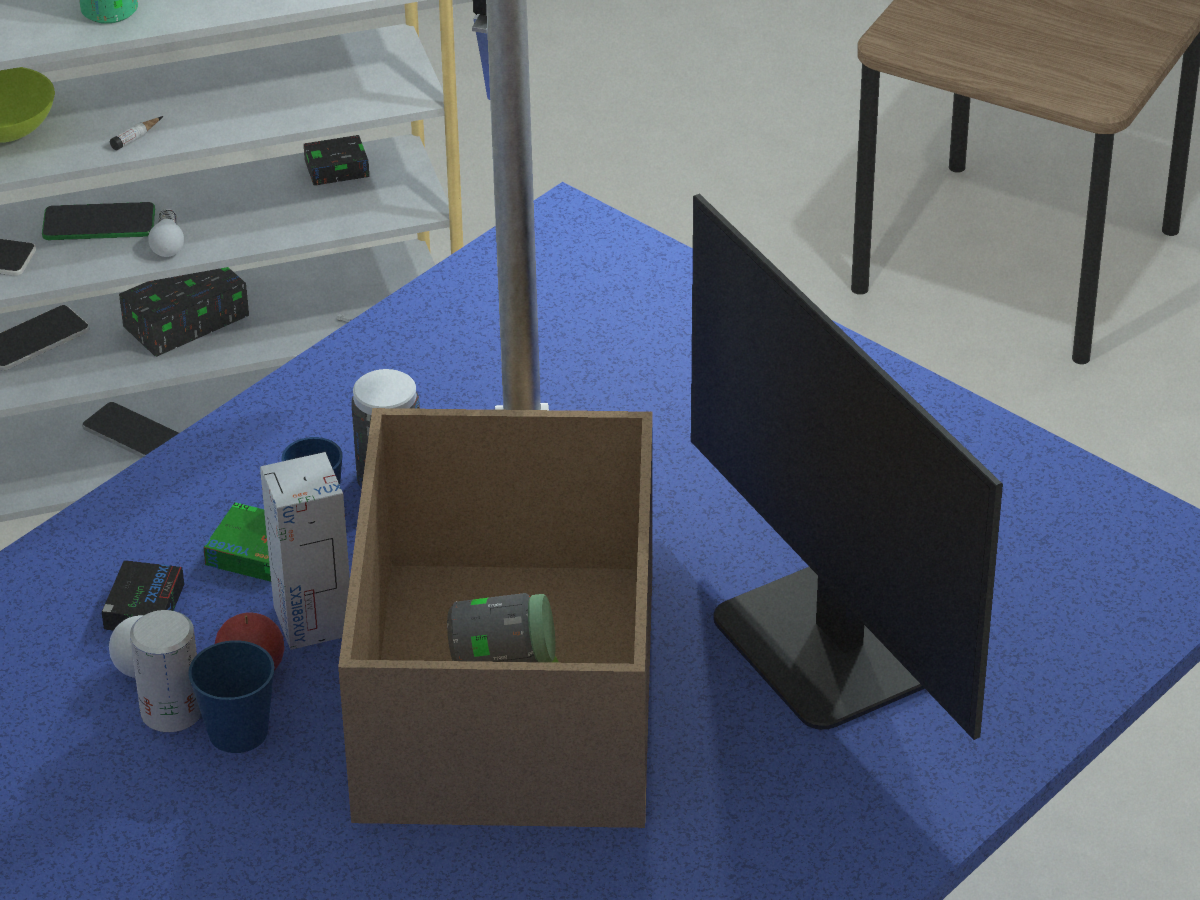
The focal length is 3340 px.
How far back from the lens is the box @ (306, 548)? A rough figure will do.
12 feet.

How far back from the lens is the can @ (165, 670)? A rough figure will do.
11 feet.

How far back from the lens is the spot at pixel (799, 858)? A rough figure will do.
11 feet.

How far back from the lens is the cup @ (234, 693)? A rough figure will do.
12 feet.

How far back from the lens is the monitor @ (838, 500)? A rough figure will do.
11 feet.

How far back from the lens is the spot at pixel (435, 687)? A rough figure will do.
11 feet.

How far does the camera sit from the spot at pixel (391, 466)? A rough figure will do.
12 feet.

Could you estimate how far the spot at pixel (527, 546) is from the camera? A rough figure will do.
12 feet.

